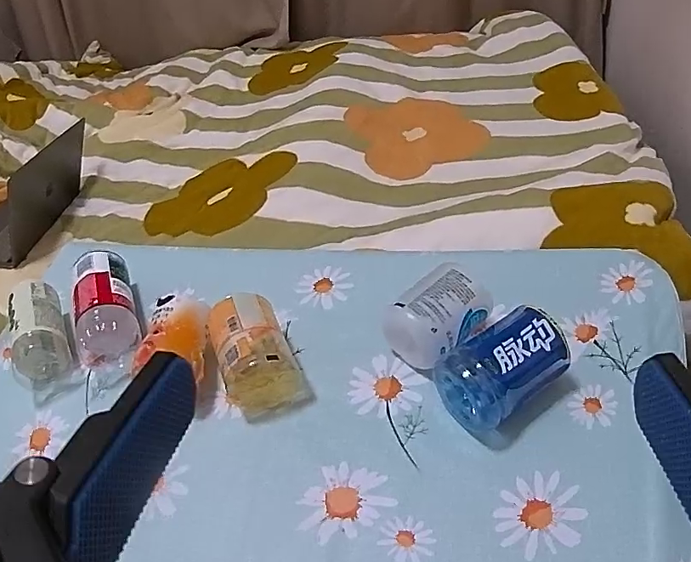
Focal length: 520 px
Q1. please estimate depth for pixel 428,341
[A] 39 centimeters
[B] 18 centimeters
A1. [A] 39 centimeters

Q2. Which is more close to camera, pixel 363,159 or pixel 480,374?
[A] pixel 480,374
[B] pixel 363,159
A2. [A] pixel 480,374

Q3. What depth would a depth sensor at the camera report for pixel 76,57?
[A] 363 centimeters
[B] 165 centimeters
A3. [B] 165 centimeters

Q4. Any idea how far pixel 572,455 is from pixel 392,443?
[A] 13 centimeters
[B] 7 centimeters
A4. [A] 13 centimeters

